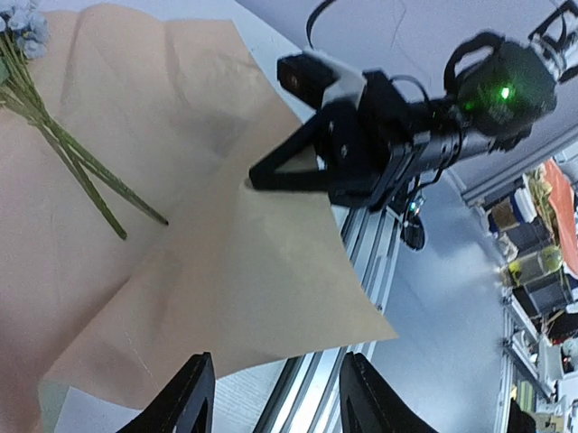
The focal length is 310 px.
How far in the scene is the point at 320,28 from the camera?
57.7 cm

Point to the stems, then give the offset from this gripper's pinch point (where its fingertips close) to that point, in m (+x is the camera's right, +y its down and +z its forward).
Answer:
(86, 172), offset (-0.192, -0.089, 0.166)

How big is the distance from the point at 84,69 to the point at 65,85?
0.037m

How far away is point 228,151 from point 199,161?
0.148 ft

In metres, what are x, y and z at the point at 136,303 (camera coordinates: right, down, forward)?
(-0.121, 0.078, 0.231)

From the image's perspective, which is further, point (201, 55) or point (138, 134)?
point (201, 55)

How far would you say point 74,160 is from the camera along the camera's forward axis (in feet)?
0.845

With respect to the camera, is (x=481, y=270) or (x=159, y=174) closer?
(x=159, y=174)

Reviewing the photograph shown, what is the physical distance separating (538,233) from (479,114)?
35.23 inches

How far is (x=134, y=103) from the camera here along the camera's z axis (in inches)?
12.73

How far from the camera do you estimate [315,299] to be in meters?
0.155

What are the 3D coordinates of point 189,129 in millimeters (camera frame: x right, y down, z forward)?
(-111, -98, 351)

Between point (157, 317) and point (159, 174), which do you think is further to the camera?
point (159, 174)

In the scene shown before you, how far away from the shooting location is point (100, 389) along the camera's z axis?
0.189m

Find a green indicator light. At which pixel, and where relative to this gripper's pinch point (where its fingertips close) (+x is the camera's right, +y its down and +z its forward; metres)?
(503, 90), offset (0.137, -0.126, 0.052)

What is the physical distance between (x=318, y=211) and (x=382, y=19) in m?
0.535

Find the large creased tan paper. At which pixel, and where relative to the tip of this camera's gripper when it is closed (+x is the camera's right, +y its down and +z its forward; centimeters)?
(181, 108), offset (-12.5, -18.0, 26.6)

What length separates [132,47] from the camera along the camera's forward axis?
0.357m

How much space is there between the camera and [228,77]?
1.420ft

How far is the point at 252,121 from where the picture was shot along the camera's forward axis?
16.43 inches
